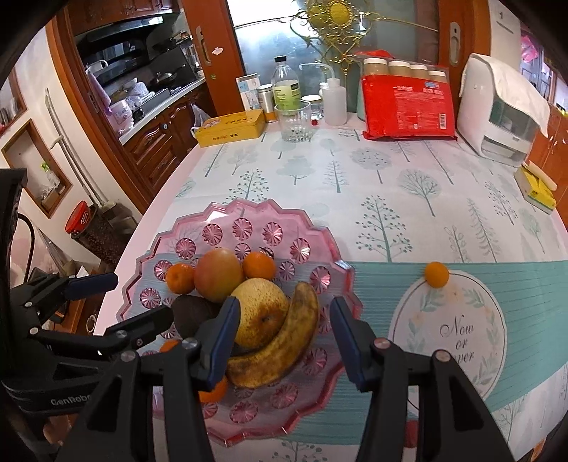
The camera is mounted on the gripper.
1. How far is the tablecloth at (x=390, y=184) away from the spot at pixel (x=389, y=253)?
14.9 centimetres
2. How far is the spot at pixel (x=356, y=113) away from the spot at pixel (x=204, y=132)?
44.6 centimetres
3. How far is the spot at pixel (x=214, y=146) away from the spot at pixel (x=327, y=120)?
31.3 centimetres
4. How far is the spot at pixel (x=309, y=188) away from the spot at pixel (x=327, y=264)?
19.3 centimetres
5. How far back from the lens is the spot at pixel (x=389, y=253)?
27.5 centimetres
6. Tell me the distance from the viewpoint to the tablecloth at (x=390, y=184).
34.9 centimetres
